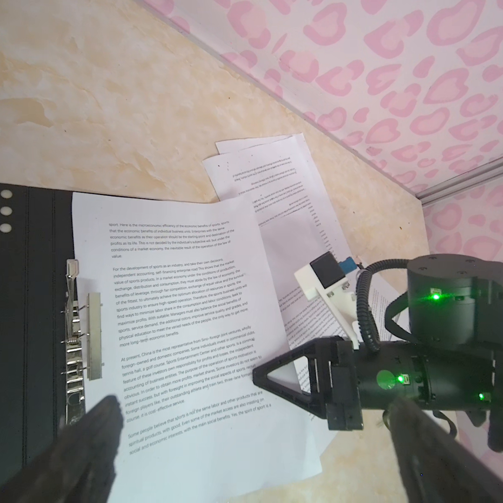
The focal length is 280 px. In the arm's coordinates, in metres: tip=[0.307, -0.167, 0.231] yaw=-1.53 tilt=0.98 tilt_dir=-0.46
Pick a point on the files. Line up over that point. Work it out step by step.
Files: pixel (192, 305)
Where the gripper would land: (110, 381)
Gap right in the picture ~ 0.074 m
Gap up in the picture ~ 0.072 m
Picture right, in the arm's axes = (cos(yaw), sin(yaw)) = (cos(-1.53), sin(-1.53)) = (0.041, -0.999)
Picture up, in the arm's axes = (-sin(yaw), cos(yaw)) = (0.999, 0.041)
Move = gap right * picture right + gap up * picture up = 0.074 * (0.041, -0.999) + 0.072 * (0.999, 0.041) = (0.075, -0.071) m
New position = tip + move = (0.307, -0.167) + (0.075, -0.071) = (0.382, -0.238) m
Length of the move = sqrt(0.075**2 + (-0.071)**2) = 0.103 m
Lined up before moving (within 0.02 m)? 0.103 >= 0.02, so no
